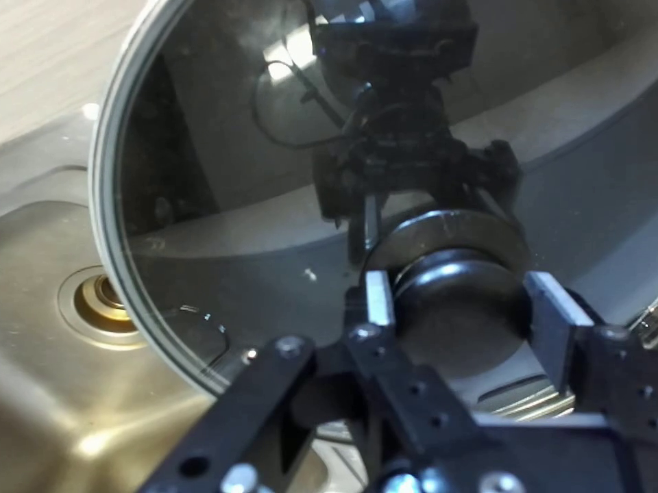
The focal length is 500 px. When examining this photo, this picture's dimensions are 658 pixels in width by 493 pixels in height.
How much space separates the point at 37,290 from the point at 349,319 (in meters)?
0.55

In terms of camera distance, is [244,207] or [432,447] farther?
[244,207]

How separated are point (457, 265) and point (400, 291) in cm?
2.0

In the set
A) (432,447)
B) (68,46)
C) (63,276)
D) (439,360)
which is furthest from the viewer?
(63,276)

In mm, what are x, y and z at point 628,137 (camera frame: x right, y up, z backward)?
(111, 40, -178)

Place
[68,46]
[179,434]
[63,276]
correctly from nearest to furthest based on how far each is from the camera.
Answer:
[68,46], [63,276], [179,434]

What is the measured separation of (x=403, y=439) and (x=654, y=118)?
15.7 centimetres

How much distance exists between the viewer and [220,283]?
213 millimetres

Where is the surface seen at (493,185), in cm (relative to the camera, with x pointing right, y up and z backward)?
(6.2, 2.3, -18.7)

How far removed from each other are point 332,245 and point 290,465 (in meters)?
0.10

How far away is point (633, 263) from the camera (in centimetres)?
19.9

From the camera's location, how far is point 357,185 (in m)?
0.19

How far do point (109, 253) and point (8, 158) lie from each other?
129mm

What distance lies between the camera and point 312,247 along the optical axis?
0.20m

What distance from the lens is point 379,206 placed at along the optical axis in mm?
190

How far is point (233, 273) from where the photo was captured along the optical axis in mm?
211

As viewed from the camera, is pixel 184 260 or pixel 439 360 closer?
pixel 439 360

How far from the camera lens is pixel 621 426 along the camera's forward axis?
0.08 m

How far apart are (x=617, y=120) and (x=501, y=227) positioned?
6.3 centimetres

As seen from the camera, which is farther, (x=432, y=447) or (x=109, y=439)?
(x=109, y=439)

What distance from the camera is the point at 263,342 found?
0.22 m

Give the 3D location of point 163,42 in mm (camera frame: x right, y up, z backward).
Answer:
(-52, 65, -164)

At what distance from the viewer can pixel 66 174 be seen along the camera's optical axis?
28.7cm
